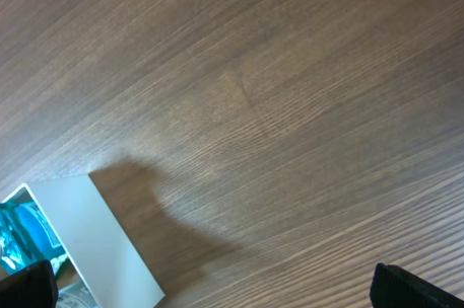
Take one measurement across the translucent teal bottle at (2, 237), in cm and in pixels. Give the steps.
Real size ≈ 6.0 cm
Edge pixels: (1, 204), (3, 268)
Apparent size = √((3 - 1)² + (268 - 204)²) = 64 px
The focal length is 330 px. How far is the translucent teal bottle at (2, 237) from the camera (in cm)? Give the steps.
Depth = focal length · real size / apparent size = 330 · 6.0 / 64 = 30.9 cm
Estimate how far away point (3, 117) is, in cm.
46.1
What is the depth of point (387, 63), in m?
0.336
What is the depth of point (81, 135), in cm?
43.0
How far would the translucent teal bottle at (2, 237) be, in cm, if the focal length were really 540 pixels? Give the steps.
Depth = focal length · real size / apparent size = 540 · 6.0 / 64 = 50.6 cm
